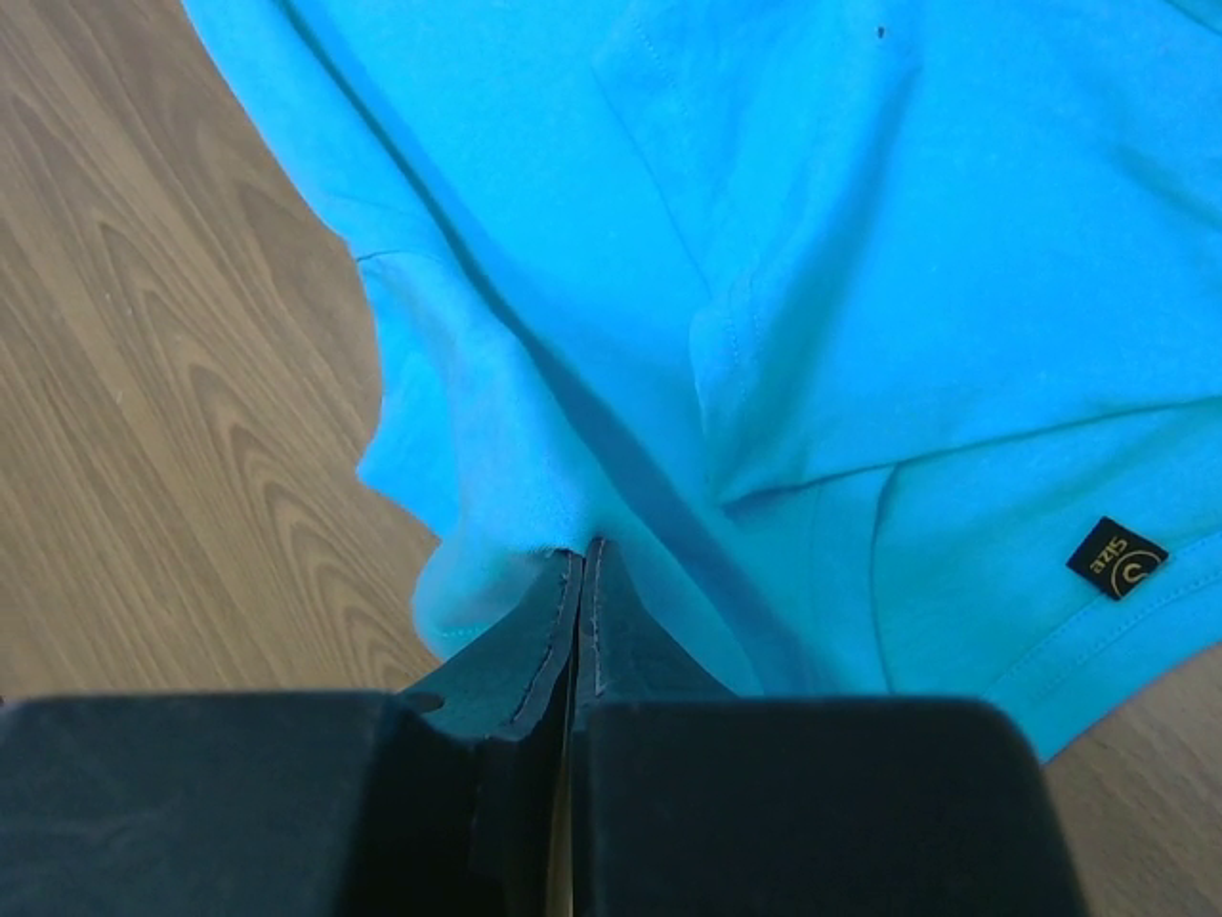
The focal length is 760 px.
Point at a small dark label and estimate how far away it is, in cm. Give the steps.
Position in the image: (1114, 558)
Opposite edges: (1098, 586), (1135, 535)
Span in pixels = sqrt((1135 - 1098)^2 + (586 - 535)^2) = 63 px
Real span: about 1.5 cm
Distance = focal length * real span / span in pixels = 760 * 1.5 / 63 = 18.1 cm
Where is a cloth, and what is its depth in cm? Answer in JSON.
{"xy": [821, 304], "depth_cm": 20.2}
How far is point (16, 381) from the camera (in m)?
0.355
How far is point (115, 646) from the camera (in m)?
0.323
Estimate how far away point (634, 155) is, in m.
0.235
